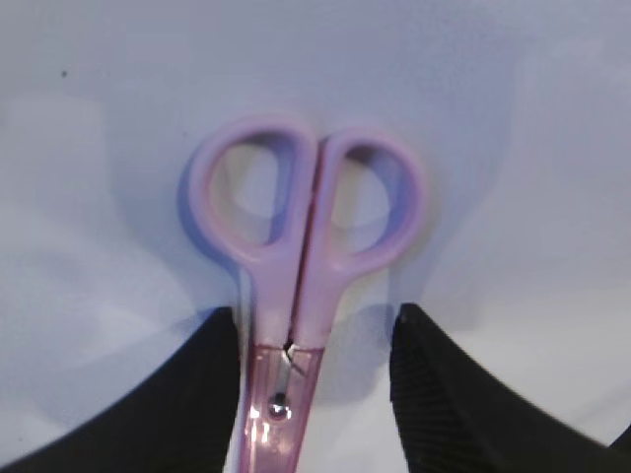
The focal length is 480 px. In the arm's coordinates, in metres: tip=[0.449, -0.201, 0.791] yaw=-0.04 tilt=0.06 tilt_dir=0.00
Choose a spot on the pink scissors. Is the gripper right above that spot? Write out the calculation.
Pink scissors: pixel (301, 275)
Spot straight below the gripper: (312, 319)
Gap right in the image ≈ -0.003 m
Gap up in the image ≈ 0.013 m
Image right, in the arm's axes = (cos(yaw), sin(yaw)) = (cos(-0.04), sin(-0.04)) = (0.999, -0.040)
Image up, in the arm's axes = (-sin(yaw), cos(yaw)) = (0.040, 0.999)
Move = gap right × image right + gap up × image up = -0.003 × (0.999, -0.040) + 0.013 × (0.040, 0.999) = (-0.002, 0.013) m
Target = tip + move = (0.449, -0.201) + (-0.002, 0.013) = (0.447, -0.188) m
Length of the move = √((-0.002)² + 0.013²) = 0.013 m
Lined up (within 0.02 m)? 0.013 < 0.02, so yes
